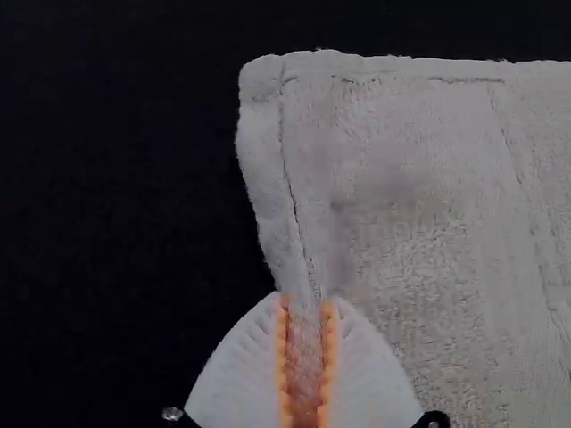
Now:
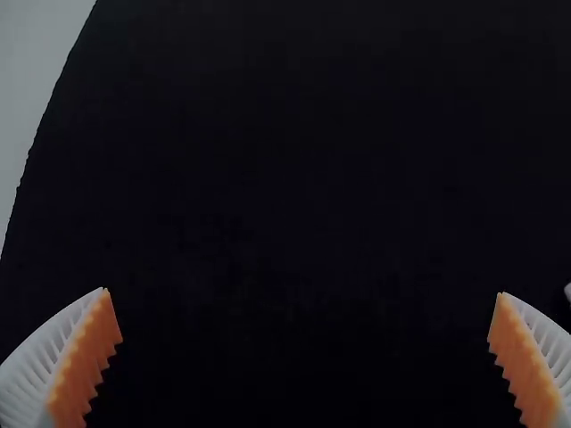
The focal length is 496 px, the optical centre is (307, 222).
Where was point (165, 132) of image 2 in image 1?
out of view
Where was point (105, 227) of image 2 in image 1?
out of view
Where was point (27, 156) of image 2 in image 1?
out of view
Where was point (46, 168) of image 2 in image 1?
out of view
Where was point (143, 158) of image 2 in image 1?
out of view
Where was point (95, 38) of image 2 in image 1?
out of view
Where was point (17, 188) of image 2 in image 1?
out of view
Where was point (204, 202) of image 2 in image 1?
out of view
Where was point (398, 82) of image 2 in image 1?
out of view
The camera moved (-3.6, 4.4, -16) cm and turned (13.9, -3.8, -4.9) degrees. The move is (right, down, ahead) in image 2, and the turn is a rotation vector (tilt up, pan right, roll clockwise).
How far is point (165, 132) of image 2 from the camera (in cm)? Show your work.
Same point in image 1: out of view, so can't triangulate
Estimated depth ≈ 30.9 cm
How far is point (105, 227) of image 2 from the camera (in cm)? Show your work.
Same point in image 1: out of view, so can't triangulate
Estimated depth ≈ 25.9 cm
